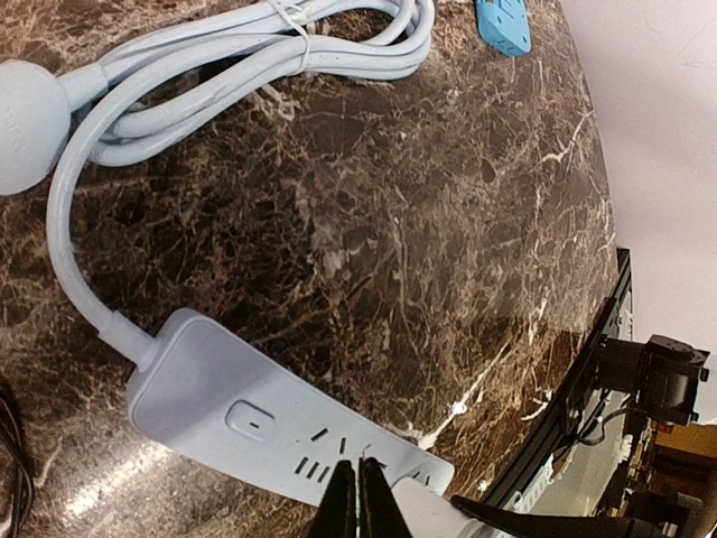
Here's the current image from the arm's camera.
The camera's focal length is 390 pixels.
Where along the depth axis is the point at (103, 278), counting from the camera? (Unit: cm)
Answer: Approximately 11 cm.
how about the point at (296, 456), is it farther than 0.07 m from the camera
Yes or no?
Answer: yes
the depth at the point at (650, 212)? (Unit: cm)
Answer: 45 cm or so.
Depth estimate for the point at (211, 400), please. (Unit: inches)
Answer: I'd say 4 in.
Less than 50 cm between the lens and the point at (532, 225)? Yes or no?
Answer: yes
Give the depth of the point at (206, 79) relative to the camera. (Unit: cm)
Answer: It's about 13 cm away.
